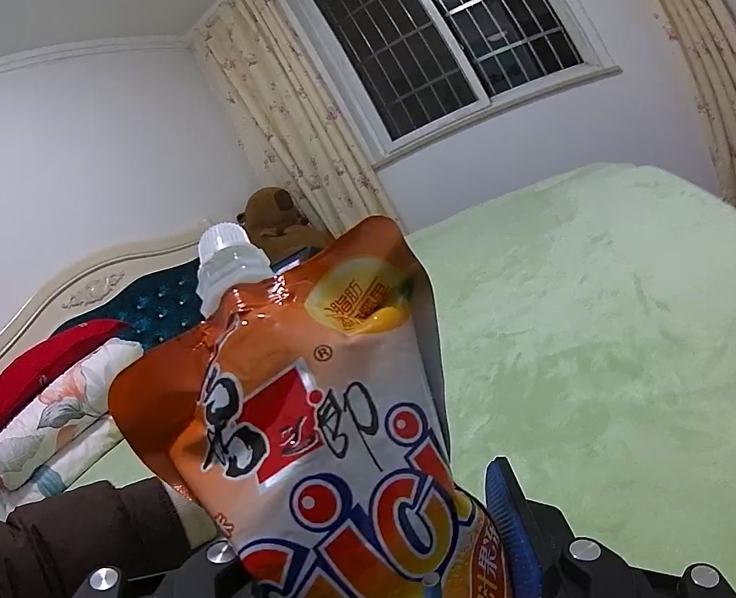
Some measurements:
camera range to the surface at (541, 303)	36 centimeters
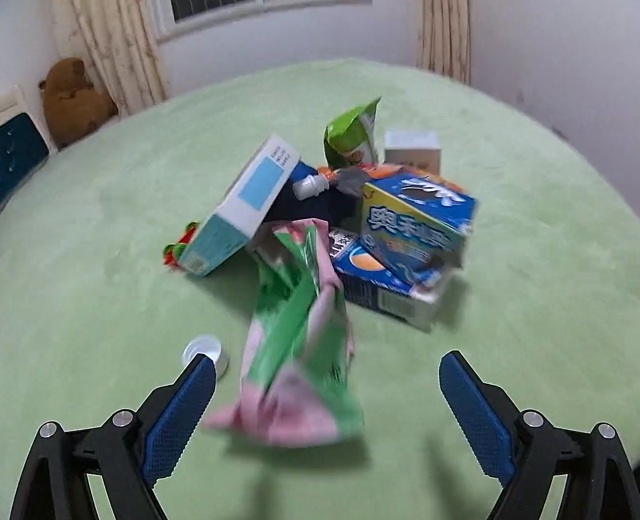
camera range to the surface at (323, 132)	52 centimeters
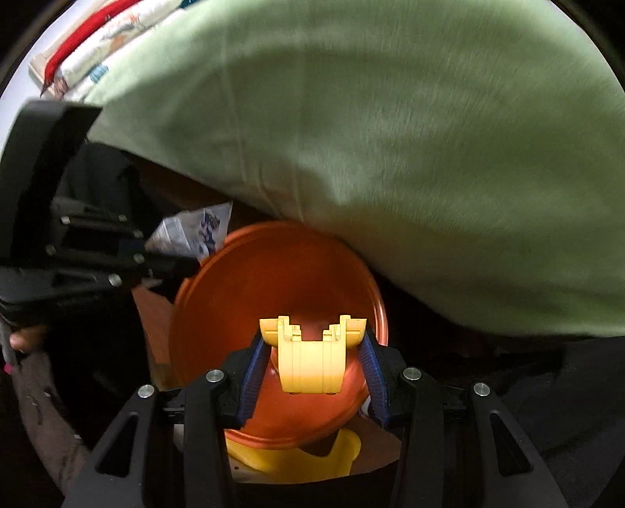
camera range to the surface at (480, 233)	10 centimeters
